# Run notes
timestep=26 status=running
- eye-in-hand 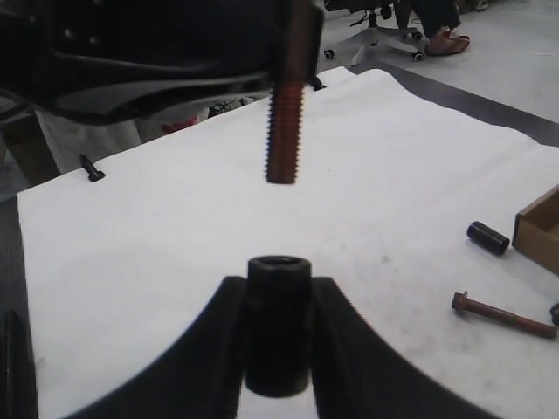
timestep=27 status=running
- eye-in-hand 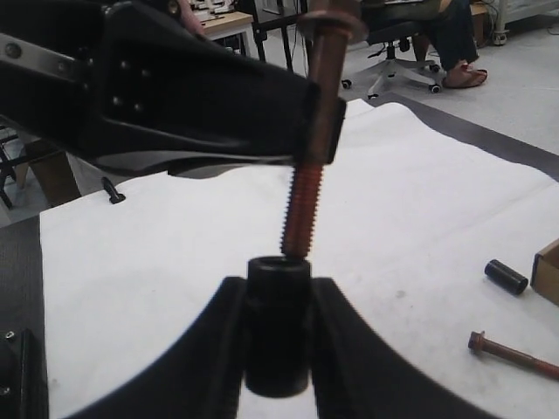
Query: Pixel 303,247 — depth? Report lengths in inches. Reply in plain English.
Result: I'd say 4.8 inches.
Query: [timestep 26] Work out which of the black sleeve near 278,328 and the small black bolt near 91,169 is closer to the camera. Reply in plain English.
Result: Closer: the black sleeve
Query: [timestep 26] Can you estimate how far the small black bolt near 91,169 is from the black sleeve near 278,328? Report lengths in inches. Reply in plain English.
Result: It comes to 24.9 inches.
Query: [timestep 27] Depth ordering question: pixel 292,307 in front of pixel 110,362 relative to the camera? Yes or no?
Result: yes
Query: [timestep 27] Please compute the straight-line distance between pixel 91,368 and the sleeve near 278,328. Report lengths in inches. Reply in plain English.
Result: approx 14.6 inches
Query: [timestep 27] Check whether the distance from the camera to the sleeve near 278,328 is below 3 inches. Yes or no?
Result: no
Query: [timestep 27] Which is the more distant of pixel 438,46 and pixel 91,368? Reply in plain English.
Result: Farther: pixel 438,46
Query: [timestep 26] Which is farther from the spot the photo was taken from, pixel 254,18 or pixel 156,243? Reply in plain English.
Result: Pixel 156,243 is farther.
